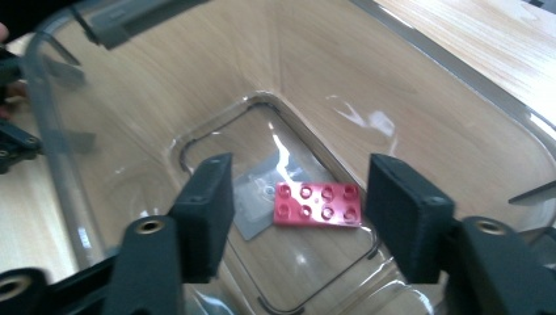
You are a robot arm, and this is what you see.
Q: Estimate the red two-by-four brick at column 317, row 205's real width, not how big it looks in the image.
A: 3.1 centimetres
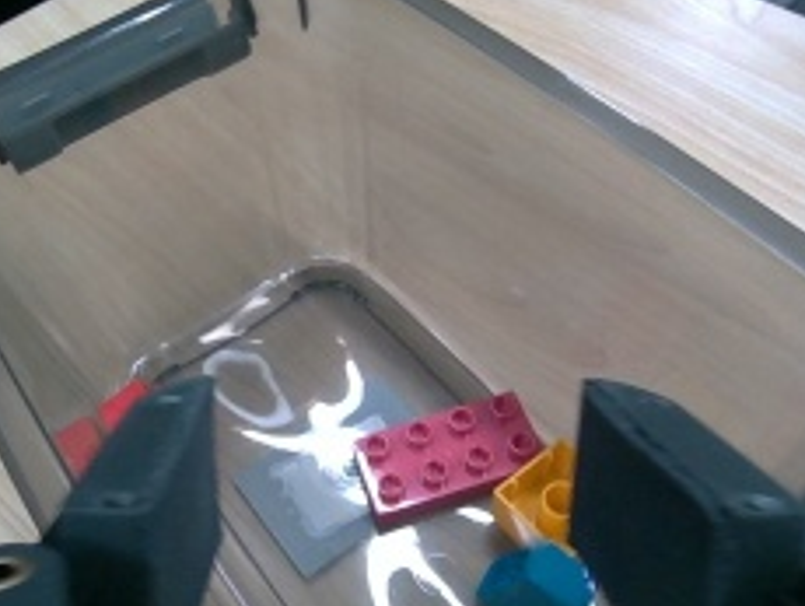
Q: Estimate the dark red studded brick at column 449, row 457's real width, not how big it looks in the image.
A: 3.2 centimetres
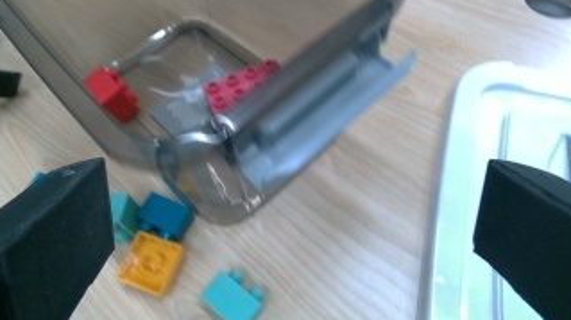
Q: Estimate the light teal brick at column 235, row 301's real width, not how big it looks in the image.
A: 2.3 centimetres
